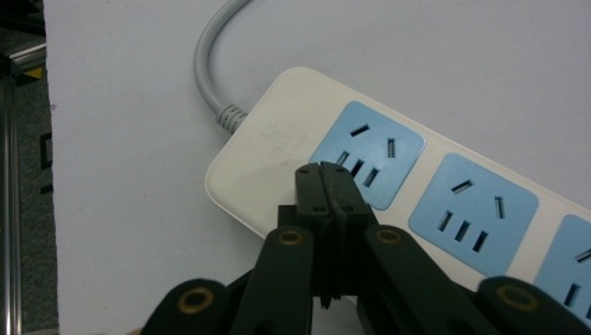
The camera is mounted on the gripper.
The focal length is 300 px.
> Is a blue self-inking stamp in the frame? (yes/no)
no
